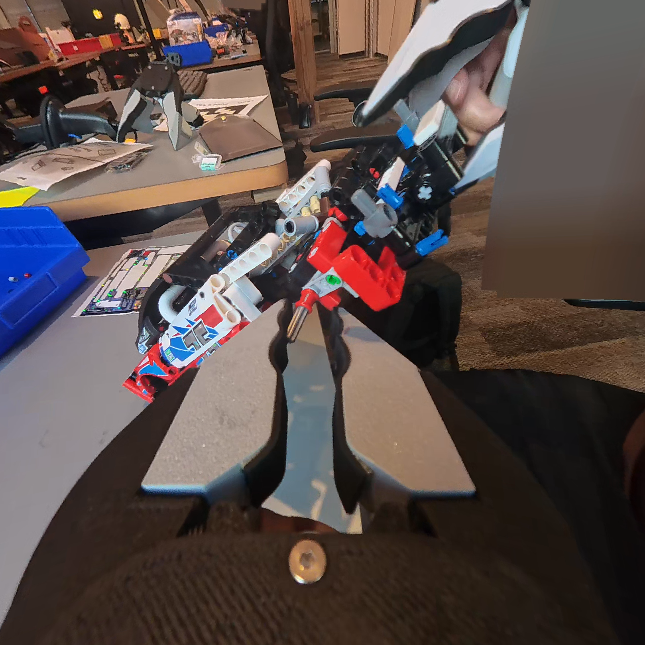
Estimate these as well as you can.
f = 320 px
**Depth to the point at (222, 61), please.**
Approximately 218.3 centimetres.

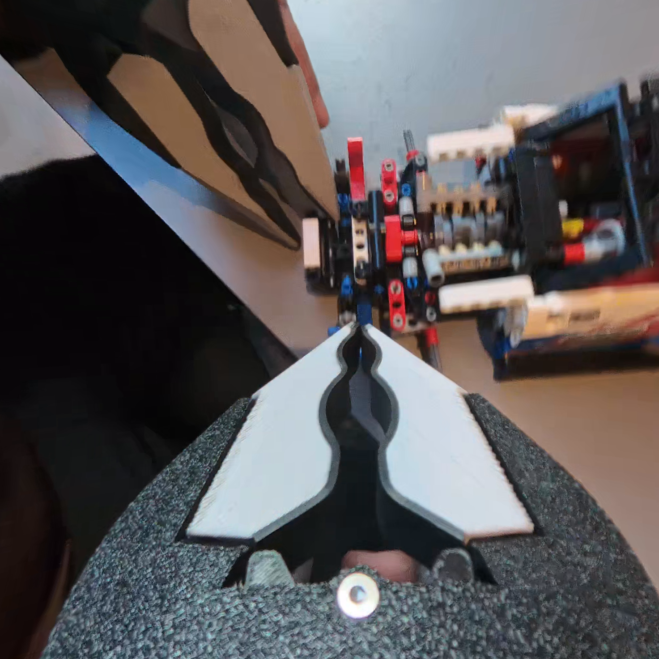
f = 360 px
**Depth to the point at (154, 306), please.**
Approximately 38.2 centimetres.

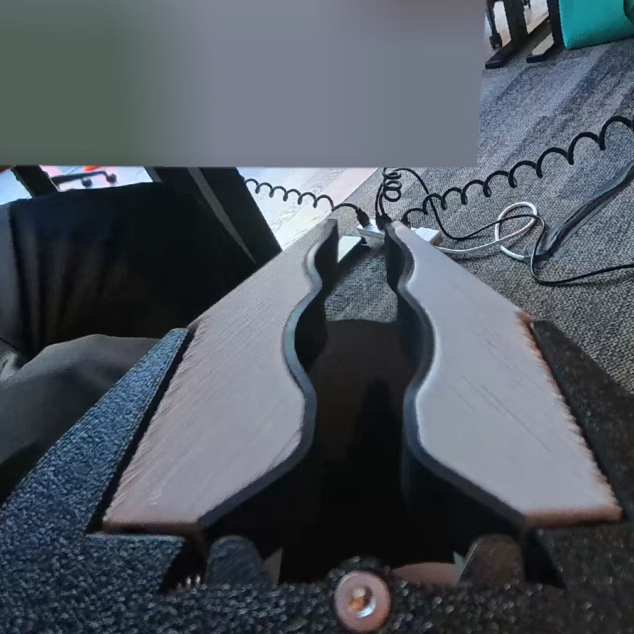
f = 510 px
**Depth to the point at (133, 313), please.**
Approximately 48.6 centimetres.

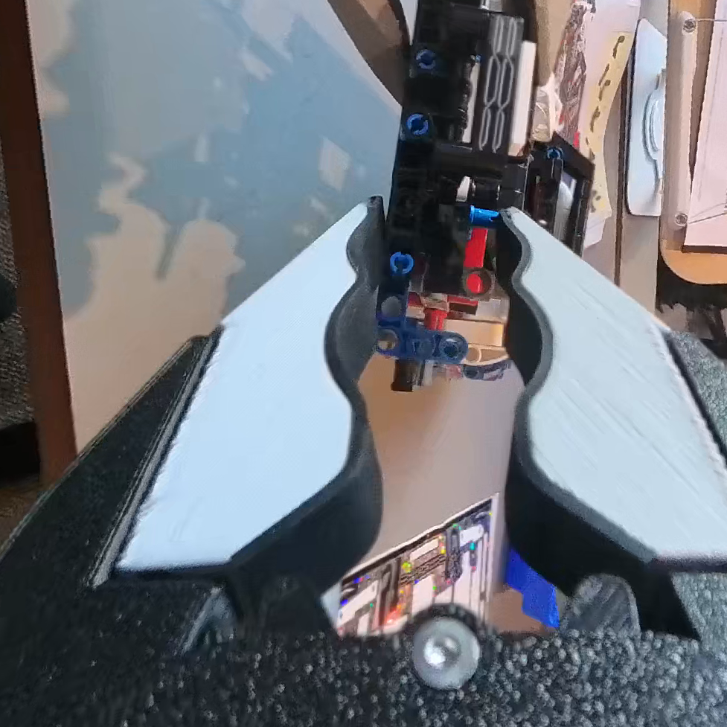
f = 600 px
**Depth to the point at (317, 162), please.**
Approximately 29.6 centimetres.

